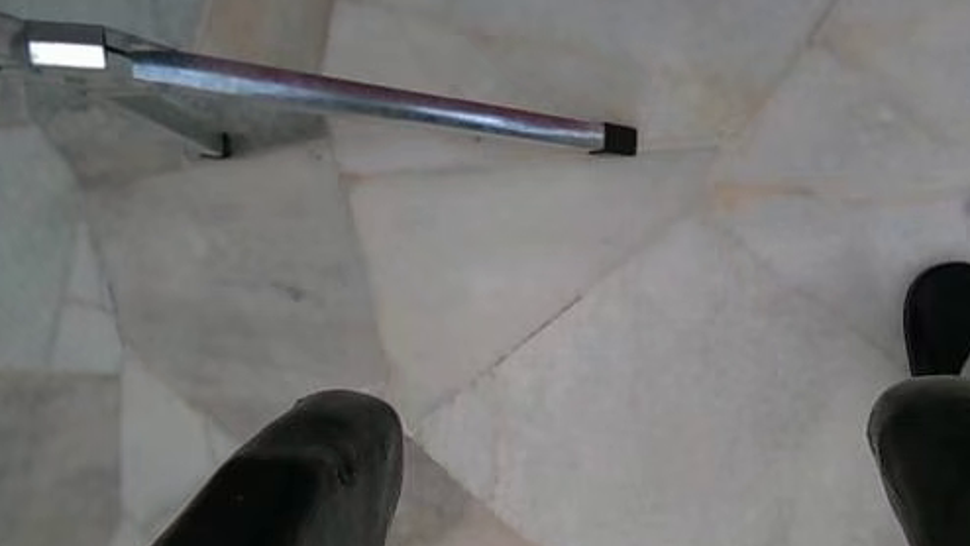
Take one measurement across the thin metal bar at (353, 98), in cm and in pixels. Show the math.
True span ≈ 32.2 cm
Edges: (131, 61), (607, 142)
Span in pixels = √((607 - 131)² + (142 - 61)²) = 483 px
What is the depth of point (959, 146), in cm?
57.8
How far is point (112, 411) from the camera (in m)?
0.843
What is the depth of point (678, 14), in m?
0.614
